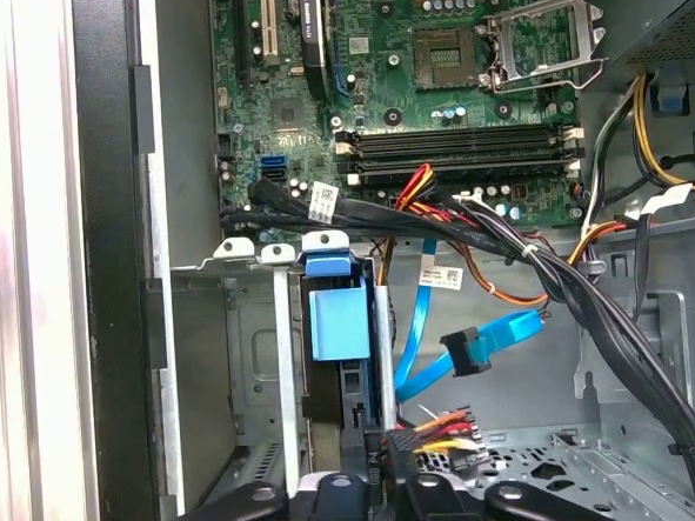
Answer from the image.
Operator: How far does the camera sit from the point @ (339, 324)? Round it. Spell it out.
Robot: Seventeen centimetres
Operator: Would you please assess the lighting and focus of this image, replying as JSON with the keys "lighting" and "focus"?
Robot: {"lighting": "bright overall, with an overexposed strip along the left edge", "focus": "slightly soft, but the main parts are easy to make out"}
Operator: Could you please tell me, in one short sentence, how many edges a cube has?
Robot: A cube has 12 edges.
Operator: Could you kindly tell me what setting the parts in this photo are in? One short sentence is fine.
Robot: They are inside an open grey metal computer case.
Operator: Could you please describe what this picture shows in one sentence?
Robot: The picture shows the inside of an open desktop computer, with a green circuit board at the top, bundles of black and coloured cables, bright blue flat cables, and a dark gripper at the bottom edge.
